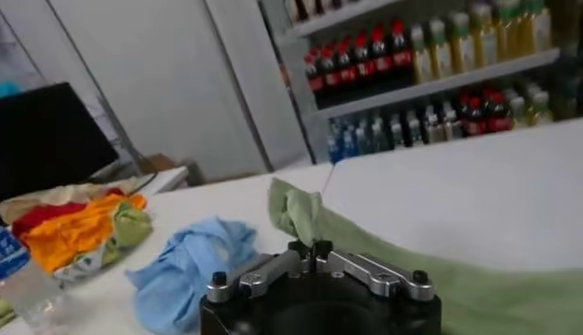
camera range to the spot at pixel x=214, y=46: 6.6 feet
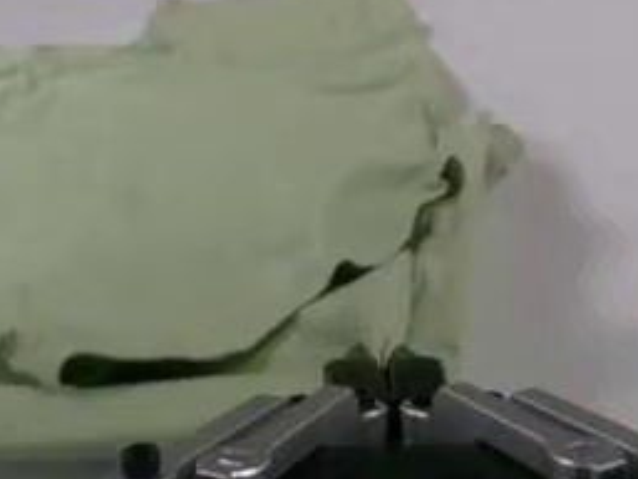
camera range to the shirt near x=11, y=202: 1.3 feet
